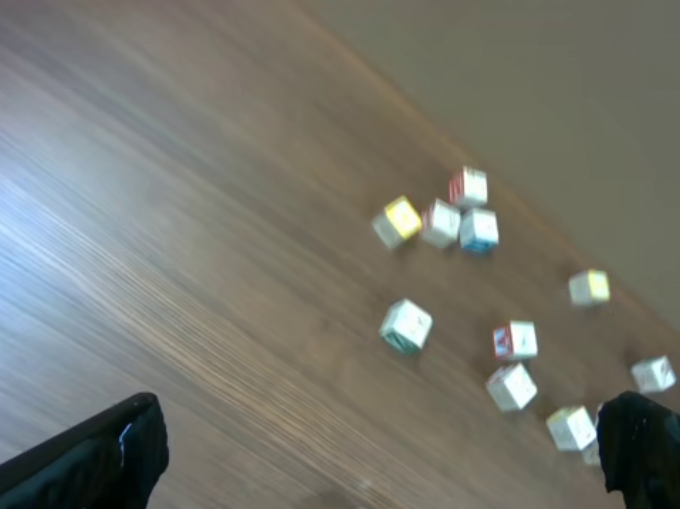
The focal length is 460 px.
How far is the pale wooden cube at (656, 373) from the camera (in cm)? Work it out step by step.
Real size ≈ 4.3 cm
Edge pixels: (636, 383), (671, 367)
Size in the image = √((671 − 636)² + (383 − 367)²) = 38 px
Distance from the camera = focal length × real size / size in the image = 460 × 4.3 / 38 = 52.1 cm
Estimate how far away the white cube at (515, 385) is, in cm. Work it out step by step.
Real size ≈ 3.9 cm
Edge pixels: (494, 398), (530, 377)
Size in the image = √((530 − 494)² + (398 − 377)²) = 42 px
Distance from the camera = focal length × real size / size in the image = 460 × 3.9 / 42 = 42.7 cm
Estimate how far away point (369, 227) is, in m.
0.454
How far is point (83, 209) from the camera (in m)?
0.341
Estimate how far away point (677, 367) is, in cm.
59.3
